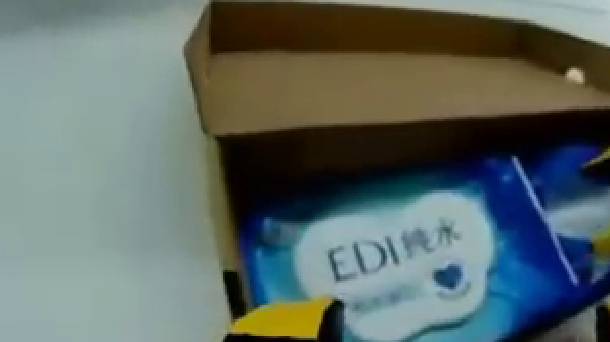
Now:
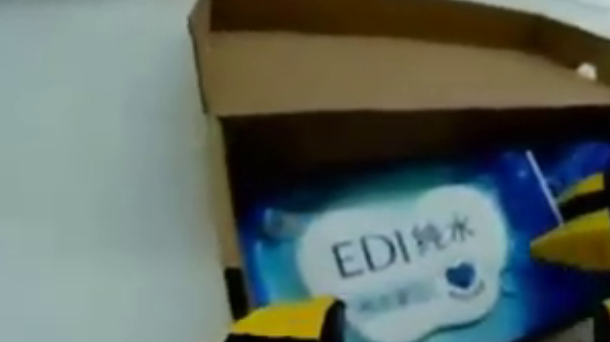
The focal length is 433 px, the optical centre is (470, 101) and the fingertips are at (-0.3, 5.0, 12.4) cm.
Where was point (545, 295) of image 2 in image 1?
[531, 295]
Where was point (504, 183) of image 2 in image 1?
[491, 187]
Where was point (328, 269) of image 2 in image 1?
[323, 273]
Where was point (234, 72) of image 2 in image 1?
[230, 93]
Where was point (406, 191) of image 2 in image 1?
[396, 198]
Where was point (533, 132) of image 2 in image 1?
[518, 137]
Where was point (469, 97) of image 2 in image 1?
[458, 106]
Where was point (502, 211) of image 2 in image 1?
[489, 215]
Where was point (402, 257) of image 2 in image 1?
[392, 261]
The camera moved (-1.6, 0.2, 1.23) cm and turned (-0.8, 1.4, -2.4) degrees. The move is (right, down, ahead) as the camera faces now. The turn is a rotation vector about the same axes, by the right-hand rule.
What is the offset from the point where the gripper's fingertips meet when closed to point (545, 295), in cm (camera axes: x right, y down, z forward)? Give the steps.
Same point in image 1: (531, 295)
Lens distortion: large, but it has little effect on this depth
With the camera's turn undone = (531, 295) rotated by (0.8, -1.4, 2.4) degrees = (512, 289)
Disparity in x = 512 - 545 = -33 px
Pixels from centre = 512 - 470 = 42 px
Depth = (focal length * move right - pixels from centre * move ahead) / disparity = (433 * (-1.6) - 42 * 1.23) / (-33) = (-692.8 - 51.66) / (-33) = -744.46 / (-33) = 22.6 cm
Right of the camera ≈ 4.2 cm
Down from the camera ≈ 11.0 cm
Offset = (right, down, depth) - fingertips = (4.2, 11.0, 22.6) - (-0.3, 5.0, 12.4) = (4.5, 6.0, 10.2) cm
If I closed now, would that point be between the fingertips? no
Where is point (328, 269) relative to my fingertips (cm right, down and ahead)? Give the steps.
Same point in image 1: (323, 273)
Lens distortion: too large to triangulate
Depth ≈ 18.4 cm
Right of the camera ≈ -6.7 cm
Down from the camera ≈ 7.8 cm
Offset = (right, down, depth) - fingertips = (-6.7, 7.8, 18.4) - (-0.3, 5.0, 12.4) = (-6.4, 2.8, 6.0) cm
If I closed now, would that point be between the fingertips? no
